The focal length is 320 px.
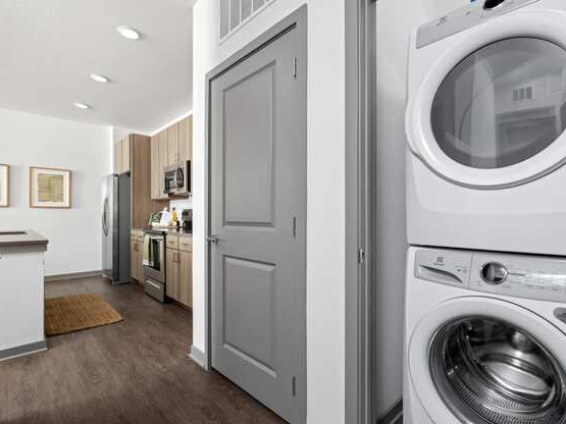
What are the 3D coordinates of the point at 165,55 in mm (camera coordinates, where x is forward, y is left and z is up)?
(3098, 1126, 1512)

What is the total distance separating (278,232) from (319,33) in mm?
957

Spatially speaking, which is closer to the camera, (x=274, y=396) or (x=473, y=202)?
(x=473, y=202)

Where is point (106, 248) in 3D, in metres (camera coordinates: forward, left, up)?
(5.23, 2.84, -0.58)

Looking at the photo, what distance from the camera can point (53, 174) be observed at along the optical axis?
207 inches

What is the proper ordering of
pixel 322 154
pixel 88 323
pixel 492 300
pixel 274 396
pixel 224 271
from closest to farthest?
pixel 492 300 < pixel 322 154 < pixel 274 396 < pixel 224 271 < pixel 88 323

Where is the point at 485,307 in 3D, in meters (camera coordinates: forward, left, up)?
(0.87, -0.58, -0.27)

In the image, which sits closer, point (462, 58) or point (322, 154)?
point (462, 58)

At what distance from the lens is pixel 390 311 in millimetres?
1572

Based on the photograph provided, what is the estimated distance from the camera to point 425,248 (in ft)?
3.50

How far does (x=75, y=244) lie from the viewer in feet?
17.9

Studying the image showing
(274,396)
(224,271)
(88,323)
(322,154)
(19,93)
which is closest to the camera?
(322,154)

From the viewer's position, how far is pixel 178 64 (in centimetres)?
329

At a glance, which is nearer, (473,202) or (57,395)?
(473,202)

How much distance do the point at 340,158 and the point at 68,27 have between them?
2743 mm

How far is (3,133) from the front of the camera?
4883 mm

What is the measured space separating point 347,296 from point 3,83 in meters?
4.74

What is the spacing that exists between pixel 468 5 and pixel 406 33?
75 cm

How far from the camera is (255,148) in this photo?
182 cm

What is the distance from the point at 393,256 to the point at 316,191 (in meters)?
0.54

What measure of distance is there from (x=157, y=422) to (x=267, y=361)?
24.4 inches

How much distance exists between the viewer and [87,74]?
3542 millimetres

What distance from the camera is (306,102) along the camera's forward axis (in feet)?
4.85
